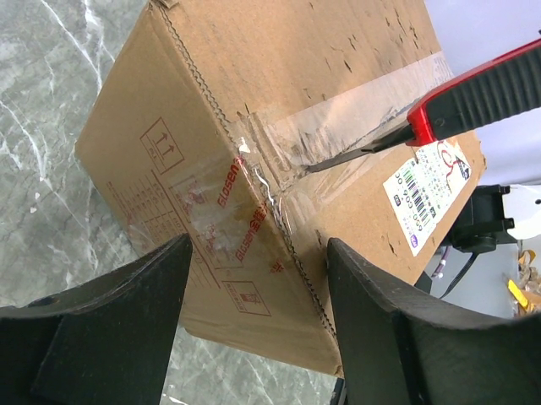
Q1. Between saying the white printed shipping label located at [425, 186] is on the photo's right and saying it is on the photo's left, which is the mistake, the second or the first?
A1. the second

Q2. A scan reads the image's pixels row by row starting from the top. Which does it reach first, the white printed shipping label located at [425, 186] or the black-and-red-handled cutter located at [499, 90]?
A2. the black-and-red-handled cutter

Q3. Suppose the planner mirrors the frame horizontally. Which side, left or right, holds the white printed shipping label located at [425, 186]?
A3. left

